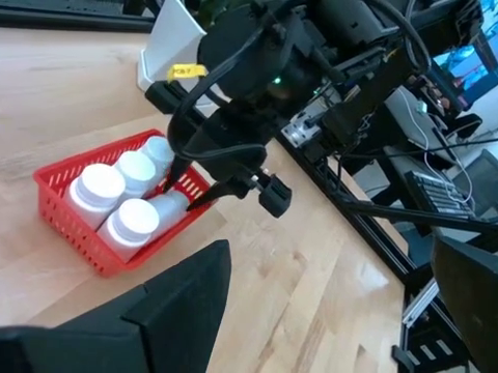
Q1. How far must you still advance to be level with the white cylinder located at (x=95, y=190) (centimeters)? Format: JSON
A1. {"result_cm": 17.2}

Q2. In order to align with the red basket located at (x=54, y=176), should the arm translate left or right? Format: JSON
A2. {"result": "left"}

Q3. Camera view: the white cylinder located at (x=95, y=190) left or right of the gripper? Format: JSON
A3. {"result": "left"}

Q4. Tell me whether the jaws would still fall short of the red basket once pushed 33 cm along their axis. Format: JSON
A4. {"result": false}

